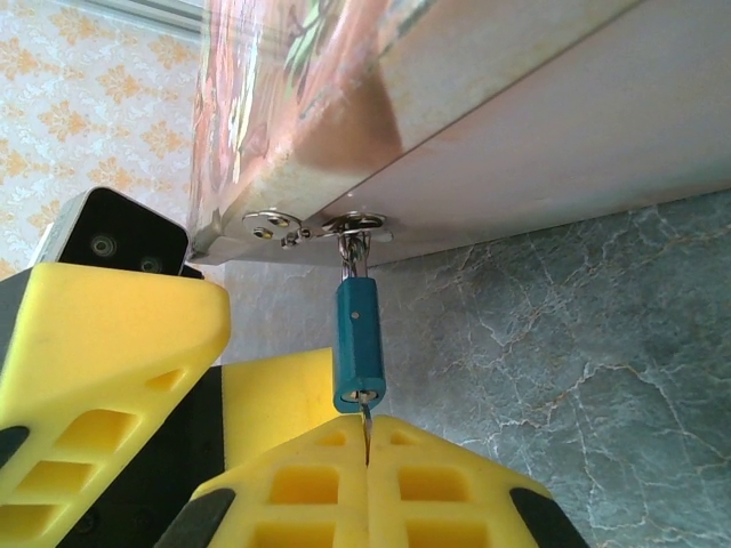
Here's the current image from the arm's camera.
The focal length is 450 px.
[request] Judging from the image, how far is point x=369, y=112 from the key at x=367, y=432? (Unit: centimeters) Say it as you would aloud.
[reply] six centimetres
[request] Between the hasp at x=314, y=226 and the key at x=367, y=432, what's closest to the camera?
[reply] the key
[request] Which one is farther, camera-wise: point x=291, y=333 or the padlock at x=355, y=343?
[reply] point x=291, y=333
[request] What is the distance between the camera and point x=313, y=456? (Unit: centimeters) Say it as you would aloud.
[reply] seven centimetres
